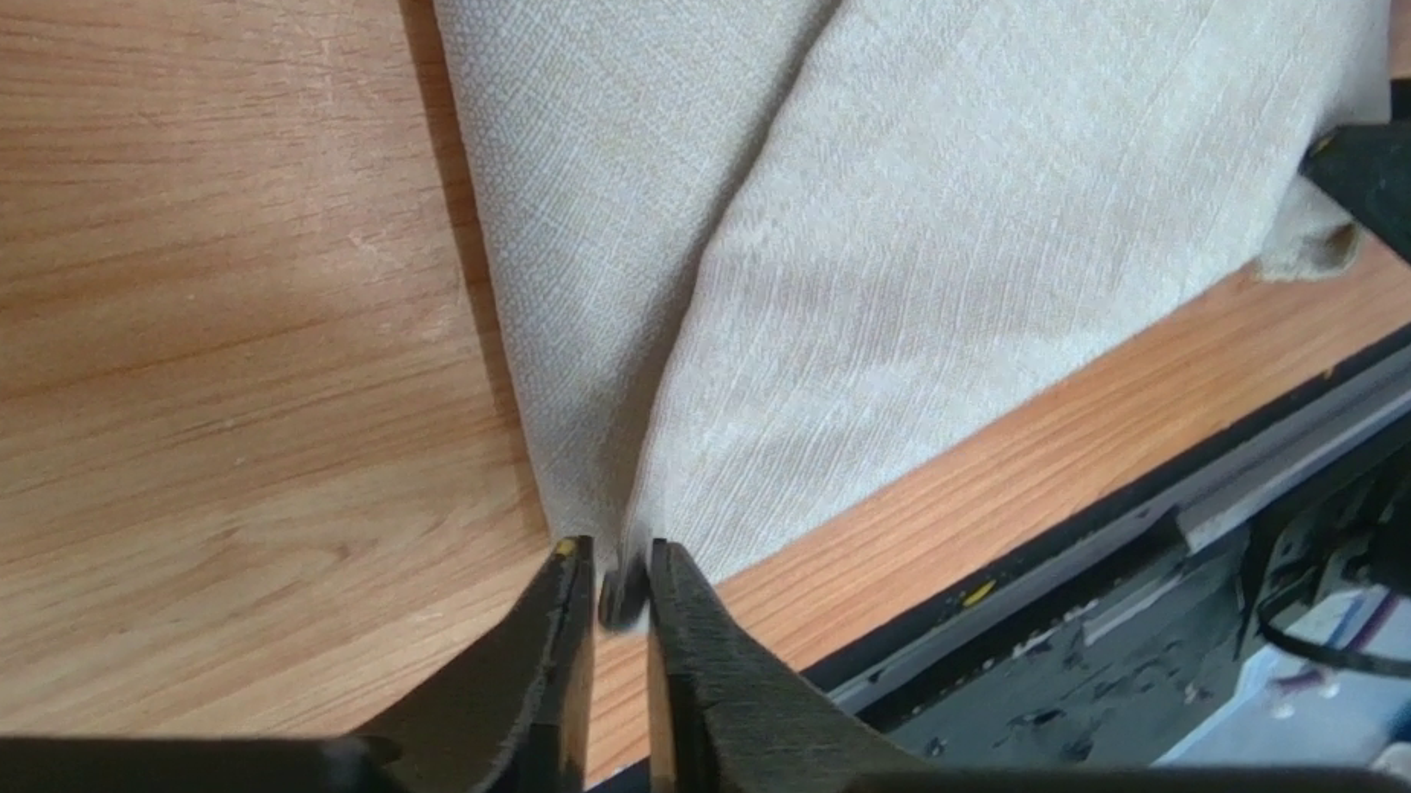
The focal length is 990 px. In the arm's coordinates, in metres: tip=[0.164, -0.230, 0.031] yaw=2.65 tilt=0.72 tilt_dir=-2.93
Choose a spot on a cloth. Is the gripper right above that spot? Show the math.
Cloth: pixel (893, 125)
Where the gripper would land: (554, 509)
Error right in the image ≈ 0.065 m
Error up in the image ≈ 0.057 m
Image right, in the arm's axes = (cos(yaw), sin(yaw)) = (cos(2.65), sin(2.65)) = (-0.882, 0.472)
Image up, in the arm's axes = (-sin(yaw), cos(yaw)) = (-0.472, -0.882)
Move = error right × image right + error up × image up = 0.065 × (-0.882, 0.472) + 0.057 × (-0.472, -0.882) = (-0.084, -0.020) m
Target = tip + move = (0.164, -0.230) + (-0.084, -0.020) = (0.080, -0.250) m
Distance to move = √((-0.084)² + (-0.020)²) = 0.086 m
Lined up (within 0.02 m)? 0.086 ≥ 0.02, so no
